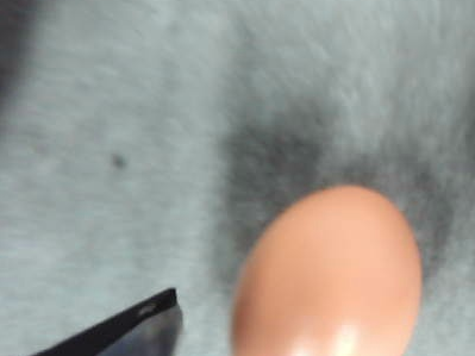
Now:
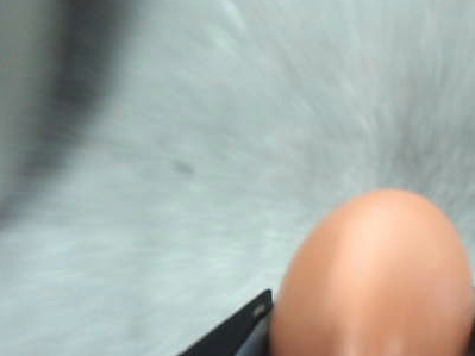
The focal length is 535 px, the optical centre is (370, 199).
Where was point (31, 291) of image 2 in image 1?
out of view
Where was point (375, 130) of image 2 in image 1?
[358, 106]
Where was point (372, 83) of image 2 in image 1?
[351, 47]
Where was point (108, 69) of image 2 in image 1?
[27, 46]
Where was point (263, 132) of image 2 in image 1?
[220, 115]
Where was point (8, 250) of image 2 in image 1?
out of view
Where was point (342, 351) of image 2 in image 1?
moved
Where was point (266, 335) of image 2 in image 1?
on the gripper
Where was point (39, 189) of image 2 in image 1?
out of view
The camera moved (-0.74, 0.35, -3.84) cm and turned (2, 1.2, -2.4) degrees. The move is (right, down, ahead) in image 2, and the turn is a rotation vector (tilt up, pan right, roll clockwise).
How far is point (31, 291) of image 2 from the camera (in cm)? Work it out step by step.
In image 1: out of view, so can't triangulate
Estimated depth ≈ 20.3 cm
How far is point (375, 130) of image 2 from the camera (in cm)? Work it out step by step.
In image 1: (358, 106)
Lens distortion: small
Corrected for the turn = (358, 106) rotated by (-2, -1.2, 2.4) degrees = (350, 124)
Disparity in x = 350 − 375 = -25 px
Pixels from centre = 350 − 370 = -20 px
Depth = (focal length × move right − pixels from centre × move ahead) / disparity = (535 × (-0.74) − (-20) × (-3.84)) / (-25) = (-395.9 − 76.8) / (-25) = -472.7 / (-25) = 18.9 cm
